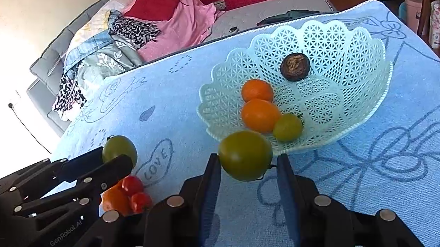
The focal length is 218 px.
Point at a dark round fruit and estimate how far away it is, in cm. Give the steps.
Position in the image: (294, 66)
Edge pixels: (291, 53), (299, 80)
Size in pixels = sqrt((299 - 291)^2 + (80 - 53)^2) = 28 px
True size: about 3.8 cm
Distance from the camera = focal length * true size / size in pixels = 218 * 3.8 / 28 = 29.6 cm
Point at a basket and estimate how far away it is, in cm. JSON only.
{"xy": [352, 44], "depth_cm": 24.4}
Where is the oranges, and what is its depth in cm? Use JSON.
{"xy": [260, 115], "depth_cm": 22.9}
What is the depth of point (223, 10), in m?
2.922
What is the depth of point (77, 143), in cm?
37.0
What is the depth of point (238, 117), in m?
0.259
